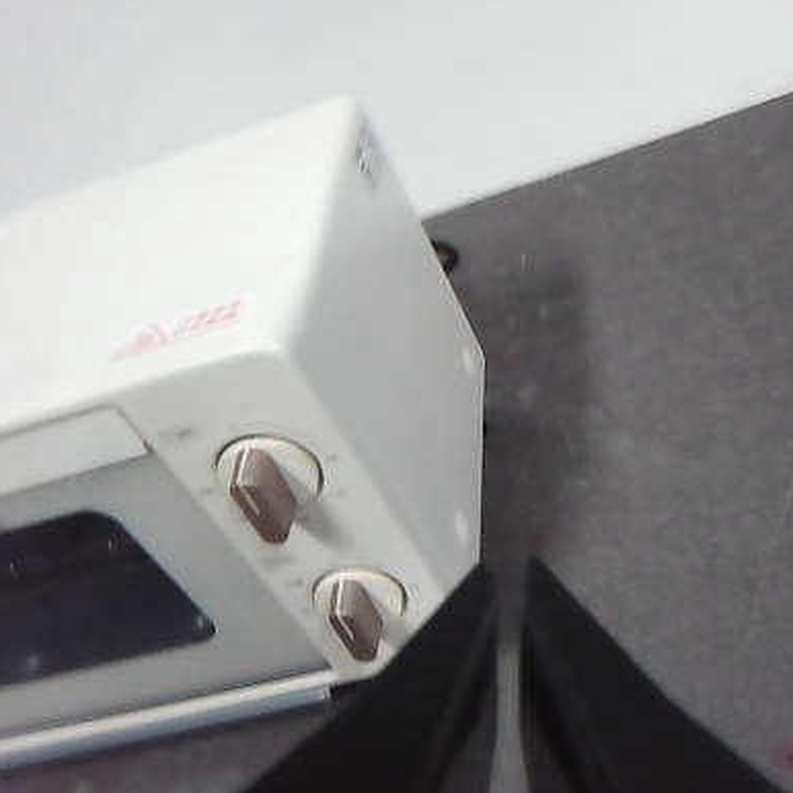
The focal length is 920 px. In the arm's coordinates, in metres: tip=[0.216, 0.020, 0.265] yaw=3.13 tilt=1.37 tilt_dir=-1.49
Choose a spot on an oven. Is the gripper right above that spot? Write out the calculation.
Oven: pixel (138, 473)
Going straight down, the gripper lands: below the picture
Gap right in the picture ≈ -0.163 m
Gap up in the picture ≈ 0.162 m
Picture right, in the arm's axes = (cos(yaw), sin(yaw)) = (cos(3.13), sin(3.13)) = (-1.000, 0.012)
Picture up, in the arm's axes = (-sin(yaw), cos(yaw)) = (-0.012, -1.000)
Move = gap right × picture right + gap up × picture up = -0.163 × (-1.000, 0.012) + 0.162 × (-0.012, -1.000) = (0.161, -0.164) m
New position = tip + move = (0.216, 0.020) + (0.161, -0.164) = (0.377, -0.144) m
Distance to move = √(0.161² + (-0.164)²) = 0.230 m
Lined up (within 0.02 m)? 0.230 ≥ 0.02, so no
